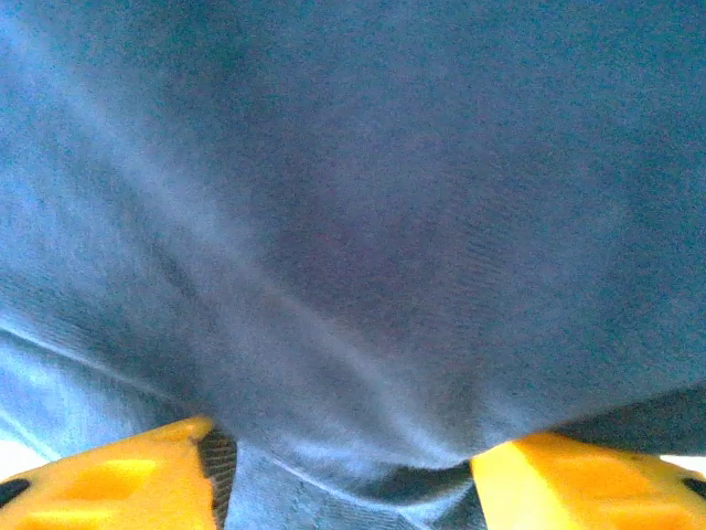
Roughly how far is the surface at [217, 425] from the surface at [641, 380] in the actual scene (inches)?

3.0

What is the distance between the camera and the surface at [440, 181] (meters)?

0.061

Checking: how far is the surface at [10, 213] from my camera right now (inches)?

3.2

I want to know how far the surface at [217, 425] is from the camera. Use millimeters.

86

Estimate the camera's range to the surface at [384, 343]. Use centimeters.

7.3

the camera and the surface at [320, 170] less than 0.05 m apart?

no

